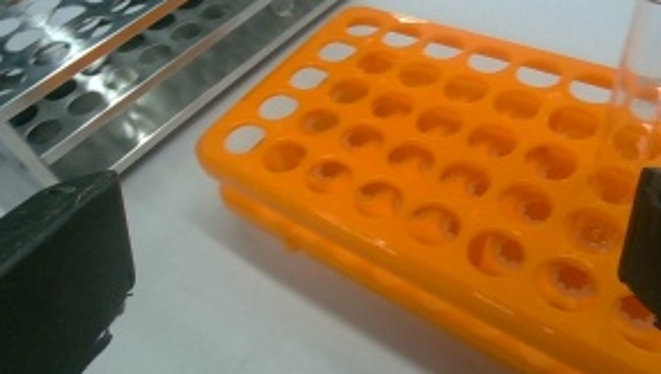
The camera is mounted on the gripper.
The camera sees the spot at pixel (639, 262) at a depth of 82 millimeters.
Checking the spot at pixel (143, 221) against the spot at pixel (306, 147), the farther from the camera turns out to be the spot at pixel (143, 221).
The image puts the spot at pixel (170, 223) at a depth of 250 millimeters.
The image puts the spot at pixel (441, 8) at a depth of 336 millimeters.
Relative to the camera, the spot at pixel (428, 265) sits at a depth of 157 millimeters.
Measured from the camera, the spot at pixel (389, 228) is 169 millimeters away.
In the real scene, the spot at pixel (639, 262) and the spot at pixel (143, 221) are separated by 225 millimeters, point to point.
